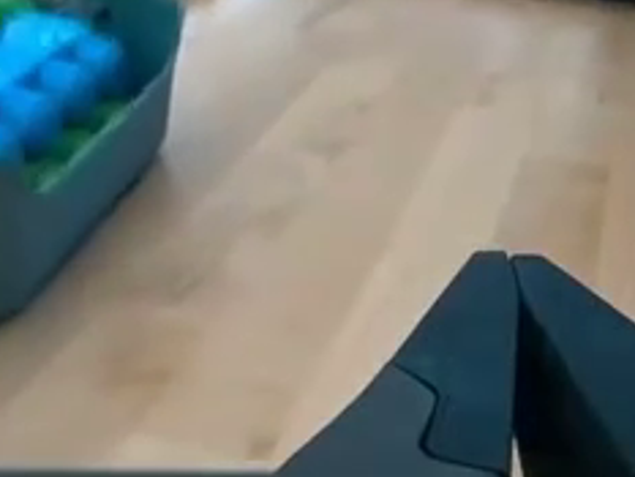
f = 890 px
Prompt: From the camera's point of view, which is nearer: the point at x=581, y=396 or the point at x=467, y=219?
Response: point at x=581, y=396

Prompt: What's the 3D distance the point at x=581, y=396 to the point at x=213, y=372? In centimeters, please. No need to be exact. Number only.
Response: 27

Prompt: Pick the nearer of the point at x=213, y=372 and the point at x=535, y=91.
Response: point at x=213, y=372

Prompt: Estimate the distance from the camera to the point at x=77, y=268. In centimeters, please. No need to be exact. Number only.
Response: 39

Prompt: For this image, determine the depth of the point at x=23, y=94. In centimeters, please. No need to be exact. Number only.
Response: 39

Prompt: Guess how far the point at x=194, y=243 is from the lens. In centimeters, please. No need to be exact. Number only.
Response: 40

